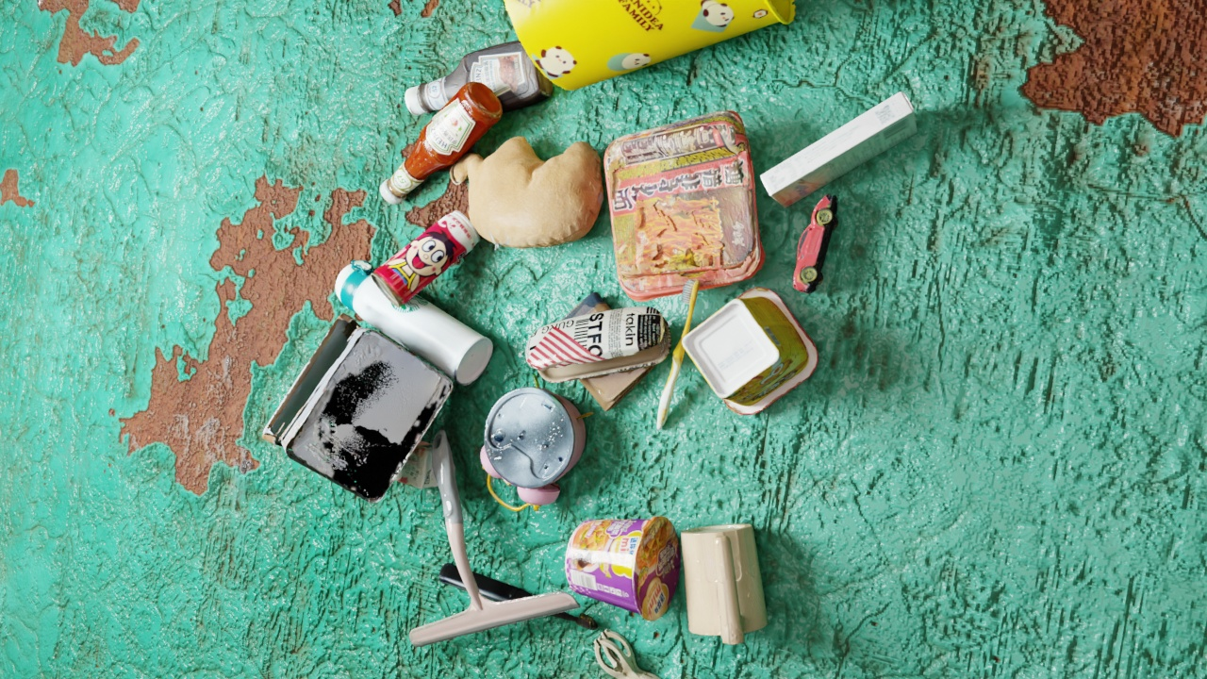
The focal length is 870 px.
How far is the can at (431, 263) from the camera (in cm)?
106.4
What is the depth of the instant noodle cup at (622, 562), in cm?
96.0
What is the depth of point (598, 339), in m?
0.942
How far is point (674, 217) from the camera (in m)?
0.913
